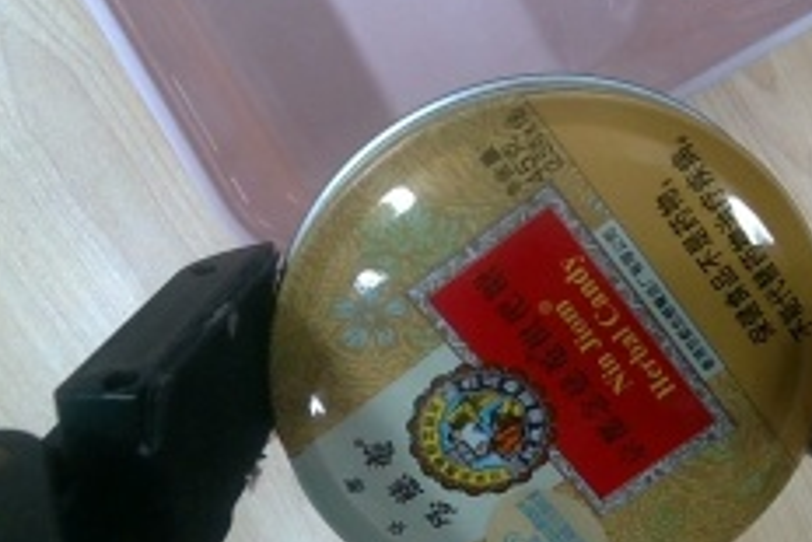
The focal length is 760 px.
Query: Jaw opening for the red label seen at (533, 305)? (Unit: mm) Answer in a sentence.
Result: The physical width of the red label seen at (533, 305) comes out to 14 mm.
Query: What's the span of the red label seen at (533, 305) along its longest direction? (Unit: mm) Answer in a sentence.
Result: Taking its longest dimension, the red label seen at (533, 305) measures about 32 mm.
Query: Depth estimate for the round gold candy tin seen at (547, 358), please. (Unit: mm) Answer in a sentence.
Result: Looking through the camera, the round gold candy tin seen at (547, 358) is about 87 mm away.
